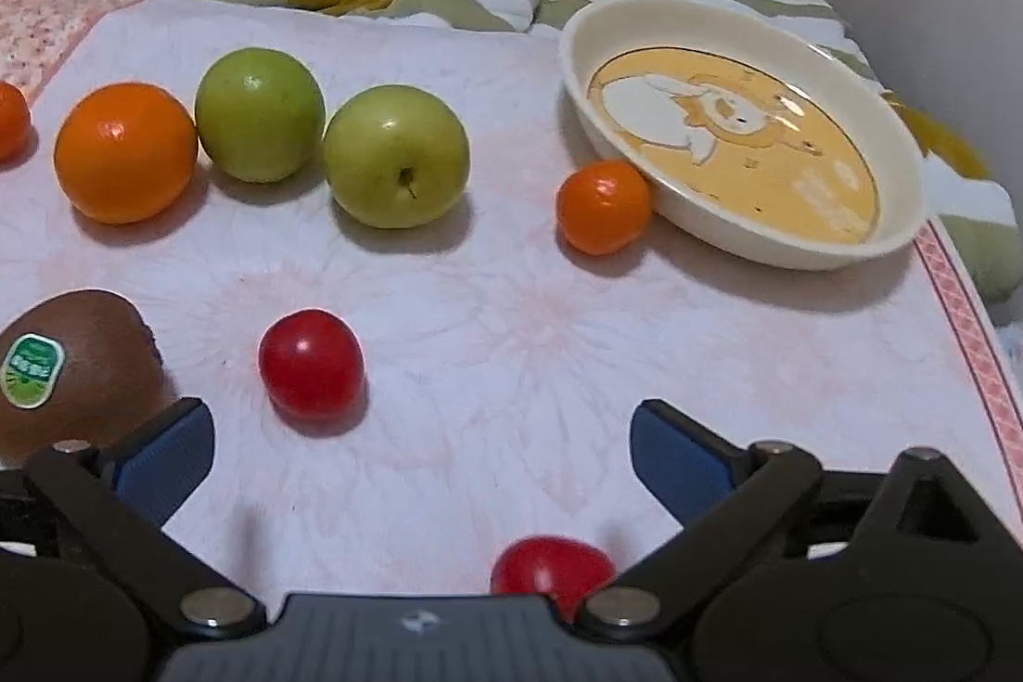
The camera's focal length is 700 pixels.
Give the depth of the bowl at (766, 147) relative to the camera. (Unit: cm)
~32.0 centimetres

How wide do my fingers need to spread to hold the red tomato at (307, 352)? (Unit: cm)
~3.0 centimetres

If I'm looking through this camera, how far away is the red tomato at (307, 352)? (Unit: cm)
~19.7 centimetres

